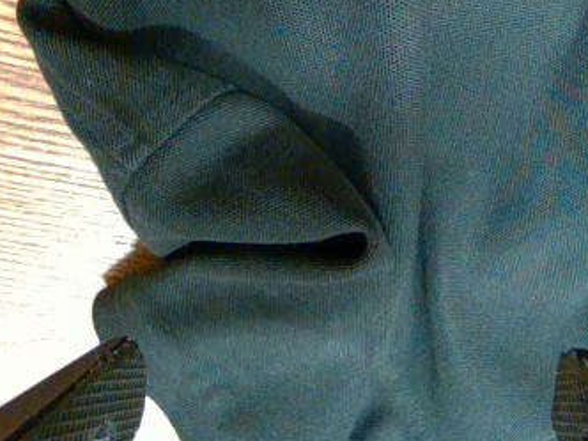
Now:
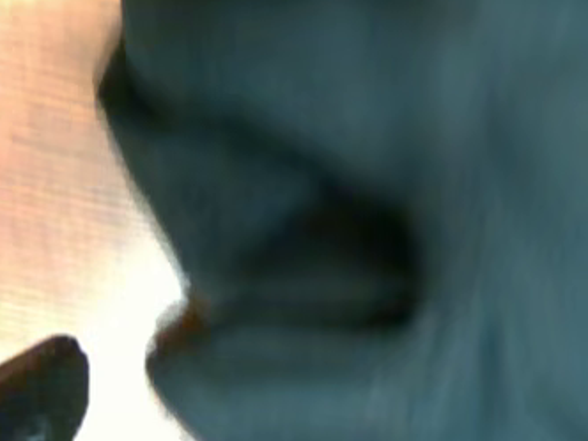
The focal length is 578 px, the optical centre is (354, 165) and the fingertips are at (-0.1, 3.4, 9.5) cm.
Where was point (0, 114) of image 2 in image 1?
out of view
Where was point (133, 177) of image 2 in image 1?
[69, 123]
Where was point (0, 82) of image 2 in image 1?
out of view
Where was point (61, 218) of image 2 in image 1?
out of view
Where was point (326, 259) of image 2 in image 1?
[270, 201]
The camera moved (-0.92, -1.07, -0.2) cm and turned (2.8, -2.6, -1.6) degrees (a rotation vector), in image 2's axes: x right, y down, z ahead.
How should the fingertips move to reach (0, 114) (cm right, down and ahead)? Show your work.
Same point in image 1: out of view, so can't triangulate
Estimated depth ≈ 17.4 cm
Right of the camera ≈ -10.8 cm
Down from the camera ≈ -1.6 cm
Offset = (right, down, depth) - fingertips = (-10.8, -1.6, 17.4) - (-0.1, 3.4, 9.5) = (-10.7, -5.0, 7.9) cm
Between the fingers? no
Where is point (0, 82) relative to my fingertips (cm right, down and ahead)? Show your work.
Same point in image 1: out of view, so can't triangulate
Estimated depth ≈ 17.0 cm
Right of the camera = (x - centre x) * depth / focal length = (0 - 354) * 17.0 / 578 = -10.4 cm
Down from the camera = (y - centre y) * depth / focal length = (82 - 165) * 17.0 / 578 = -2.4 cm
Offset = (right, down, depth) - fingertips = (-10.4, -2.4, 17.0) - (-0.1, 3.4, 9.5) = (-10.3, -5.8, 7.5) cm
Between the fingers? no
